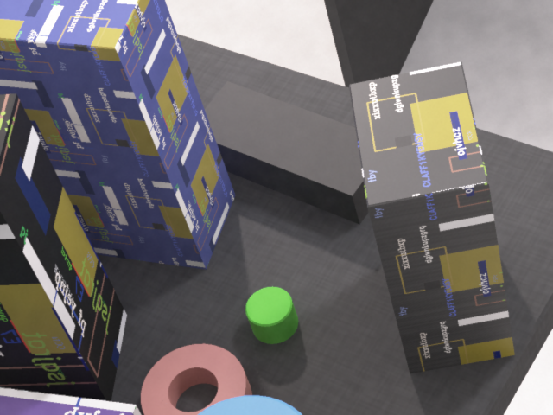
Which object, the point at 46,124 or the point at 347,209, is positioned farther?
the point at 347,209

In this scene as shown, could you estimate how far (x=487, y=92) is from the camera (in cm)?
194.4

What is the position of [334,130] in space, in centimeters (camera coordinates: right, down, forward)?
(4.0, -5.2, 101.9)

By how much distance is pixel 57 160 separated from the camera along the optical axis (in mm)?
954

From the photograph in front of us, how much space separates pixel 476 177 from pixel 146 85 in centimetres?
21.2

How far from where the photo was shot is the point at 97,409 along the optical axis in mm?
901

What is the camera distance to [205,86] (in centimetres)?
111.4

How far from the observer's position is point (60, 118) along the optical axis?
3.004 feet

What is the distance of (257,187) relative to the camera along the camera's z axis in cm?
104.3

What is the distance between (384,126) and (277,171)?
0.197 meters

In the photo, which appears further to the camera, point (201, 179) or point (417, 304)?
point (201, 179)

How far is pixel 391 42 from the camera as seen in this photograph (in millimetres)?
1943

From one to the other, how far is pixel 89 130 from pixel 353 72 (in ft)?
3.125

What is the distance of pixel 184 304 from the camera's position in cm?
99.3

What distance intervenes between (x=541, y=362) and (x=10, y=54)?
958 millimetres

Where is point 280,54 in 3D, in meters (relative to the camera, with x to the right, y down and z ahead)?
(0.005, -0.210, 2.065)

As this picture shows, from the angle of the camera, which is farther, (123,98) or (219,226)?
(219,226)
